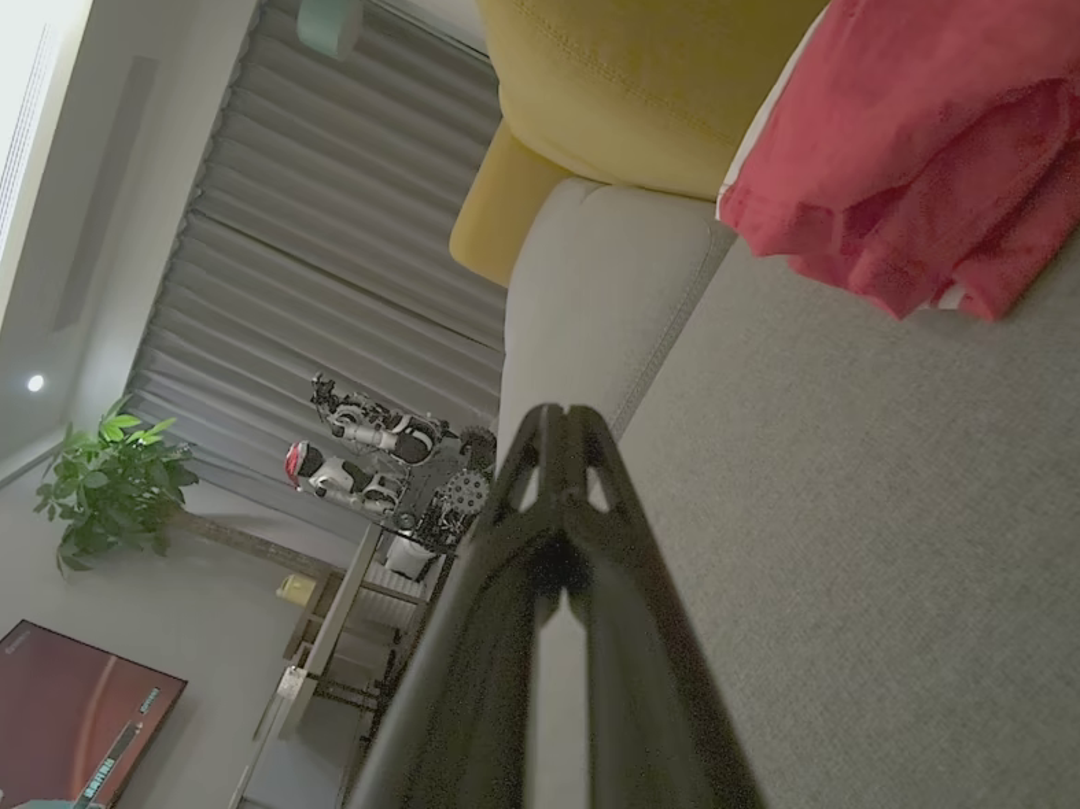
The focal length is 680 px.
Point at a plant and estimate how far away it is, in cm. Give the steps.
Position in the image: (121, 475)
Opposite edges: (78, 571), (142, 428)
Apparent span = sqrt((142 - 78)**2 + (571 - 428)**2) = 157 px
True span ~ 71.2 cm
Depth = focal length * true span / apparent span = 680 * 71.2 / 157 = 308.4 cm
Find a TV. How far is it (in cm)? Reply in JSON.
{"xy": [29, 742], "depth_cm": 227.9}
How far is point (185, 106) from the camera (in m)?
3.52
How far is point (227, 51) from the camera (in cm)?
346.0
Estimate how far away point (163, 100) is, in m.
3.50
